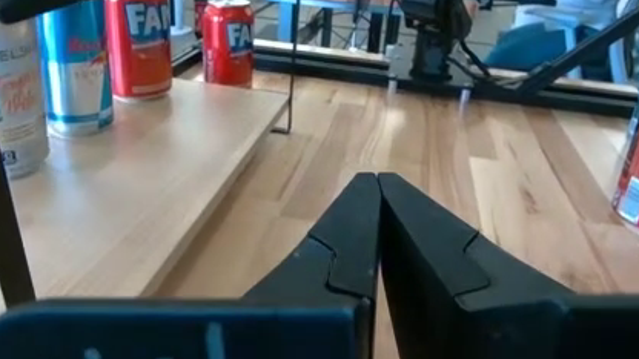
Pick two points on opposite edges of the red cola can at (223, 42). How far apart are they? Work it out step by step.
Actual span ≈ 6.1 cm
Opposite edges: (203, 42), (251, 42)
Span in the image = 251 − 203 = 48 px
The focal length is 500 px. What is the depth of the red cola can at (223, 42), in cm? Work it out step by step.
Depth = focal length × actual span / span in the image = 500 × 6.1 / 48 = 63.5 cm
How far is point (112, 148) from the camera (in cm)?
40.8
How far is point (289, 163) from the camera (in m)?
0.51
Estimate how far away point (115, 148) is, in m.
0.41
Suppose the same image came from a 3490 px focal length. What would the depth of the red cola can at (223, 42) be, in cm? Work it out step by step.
Depth = focal length × actual span / span in the image = 3490 × 6.1 / 48 = 443.5 cm
